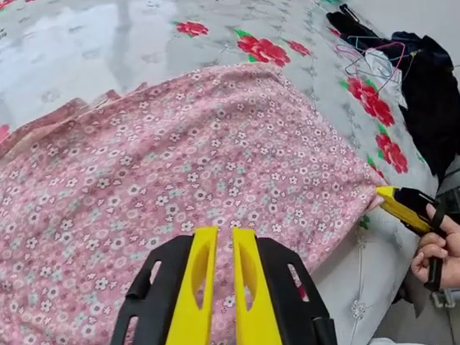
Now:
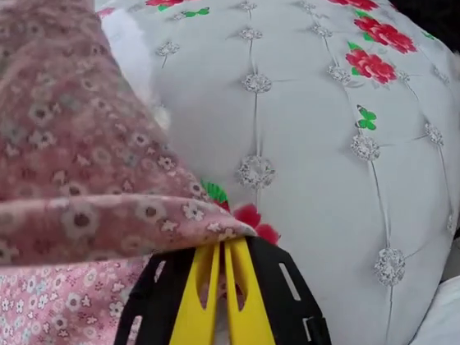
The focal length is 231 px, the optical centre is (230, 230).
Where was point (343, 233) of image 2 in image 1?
[342, 284]
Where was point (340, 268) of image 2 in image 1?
[337, 302]
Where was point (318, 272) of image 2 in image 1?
[328, 301]
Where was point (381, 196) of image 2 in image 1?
[361, 268]
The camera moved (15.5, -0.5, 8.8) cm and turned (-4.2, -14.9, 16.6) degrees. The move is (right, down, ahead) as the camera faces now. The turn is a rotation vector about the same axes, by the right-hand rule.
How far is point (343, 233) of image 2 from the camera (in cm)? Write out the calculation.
Same point in image 1: (342, 284)
Lens distortion: too large to triangulate
Estimated depth ≈ 16.2 cm
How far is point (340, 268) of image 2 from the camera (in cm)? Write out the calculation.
Same point in image 1: (337, 302)
Lens distortion: too large to triangulate
Estimated depth ≈ 15.5 cm
